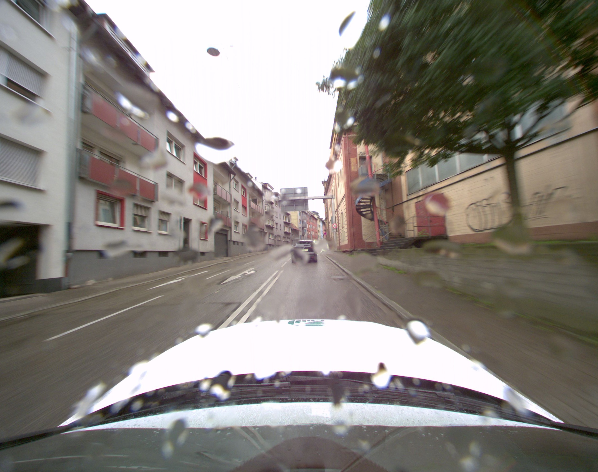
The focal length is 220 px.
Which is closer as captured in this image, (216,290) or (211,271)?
(216,290)

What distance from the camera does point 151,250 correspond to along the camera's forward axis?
12914 millimetres

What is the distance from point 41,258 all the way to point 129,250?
11.5 ft

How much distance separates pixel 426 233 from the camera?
14900 millimetres

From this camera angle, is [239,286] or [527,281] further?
[239,286]

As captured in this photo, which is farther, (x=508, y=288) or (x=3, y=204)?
(x=3, y=204)

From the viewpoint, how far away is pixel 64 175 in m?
8.36

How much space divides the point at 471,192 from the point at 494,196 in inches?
48.7

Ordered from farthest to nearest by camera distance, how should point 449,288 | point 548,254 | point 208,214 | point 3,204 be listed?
point 208,214 → point 3,204 → point 449,288 → point 548,254

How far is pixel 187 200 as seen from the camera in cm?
1708

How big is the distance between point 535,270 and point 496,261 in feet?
2.47

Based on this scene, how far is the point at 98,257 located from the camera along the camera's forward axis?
9700 millimetres

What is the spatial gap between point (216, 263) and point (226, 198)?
877 centimetres

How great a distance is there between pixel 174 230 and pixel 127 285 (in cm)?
645

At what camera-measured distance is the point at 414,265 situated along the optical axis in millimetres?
7739

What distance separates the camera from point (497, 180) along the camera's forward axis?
407 inches

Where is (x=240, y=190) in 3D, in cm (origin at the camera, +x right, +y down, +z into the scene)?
(-867, -612, 3108)

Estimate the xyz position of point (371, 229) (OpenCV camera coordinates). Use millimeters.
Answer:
(5980, -432, 19662)

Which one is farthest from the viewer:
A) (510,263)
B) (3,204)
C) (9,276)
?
(9,276)

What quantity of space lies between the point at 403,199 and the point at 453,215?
4.78m

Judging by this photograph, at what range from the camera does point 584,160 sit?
24.7 ft

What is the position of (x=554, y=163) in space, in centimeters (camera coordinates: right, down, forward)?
(934, -260, 832)

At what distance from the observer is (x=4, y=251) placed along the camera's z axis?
26.9ft
